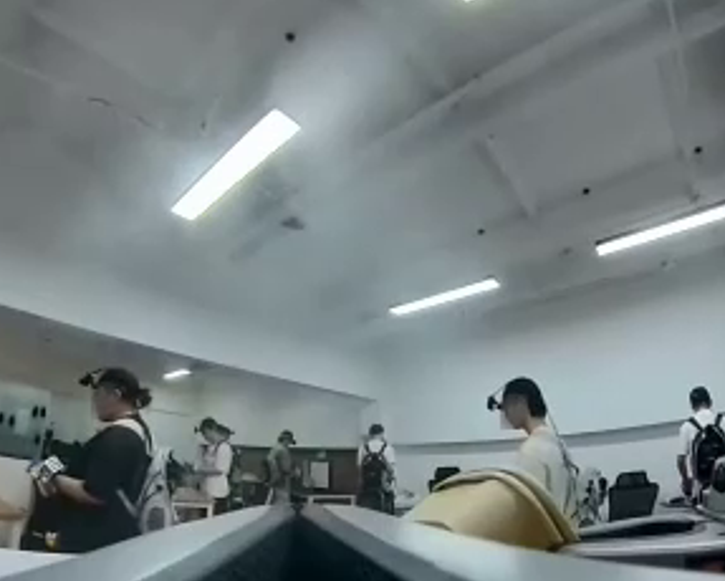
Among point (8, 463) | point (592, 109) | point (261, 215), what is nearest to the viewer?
point (8, 463)

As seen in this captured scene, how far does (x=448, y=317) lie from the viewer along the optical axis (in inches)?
218.01

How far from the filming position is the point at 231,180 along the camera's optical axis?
2.239 m

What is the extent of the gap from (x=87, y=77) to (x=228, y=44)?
1.181m

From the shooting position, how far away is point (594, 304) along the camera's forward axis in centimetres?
443.2

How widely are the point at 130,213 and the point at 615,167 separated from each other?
184.58 inches

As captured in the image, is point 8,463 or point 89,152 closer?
point 8,463

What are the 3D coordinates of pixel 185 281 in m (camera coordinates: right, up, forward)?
(-1.904, 0.114, 3.848)

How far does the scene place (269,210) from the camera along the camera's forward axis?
3763 millimetres

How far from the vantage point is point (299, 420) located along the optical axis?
608.5cm

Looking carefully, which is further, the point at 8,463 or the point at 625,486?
the point at 625,486

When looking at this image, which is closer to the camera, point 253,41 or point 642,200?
point 253,41

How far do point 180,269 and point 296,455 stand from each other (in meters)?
3.657

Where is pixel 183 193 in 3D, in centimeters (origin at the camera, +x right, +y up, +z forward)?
(-118.6, 67.5, 235.6)

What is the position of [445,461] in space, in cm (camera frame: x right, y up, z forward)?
(121.5, -235.8, 506.6)

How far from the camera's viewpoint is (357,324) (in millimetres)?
5917

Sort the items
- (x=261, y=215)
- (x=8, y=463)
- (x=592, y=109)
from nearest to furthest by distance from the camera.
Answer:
(x=8, y=463)
(x=592, y=109)
(x=261, y=215)

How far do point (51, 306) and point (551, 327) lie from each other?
215.10 inches

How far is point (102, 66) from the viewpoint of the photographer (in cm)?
225.2

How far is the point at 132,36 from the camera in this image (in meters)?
2.113

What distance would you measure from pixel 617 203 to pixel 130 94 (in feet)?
14.767

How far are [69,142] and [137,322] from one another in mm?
1824

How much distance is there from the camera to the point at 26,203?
2.633 metres
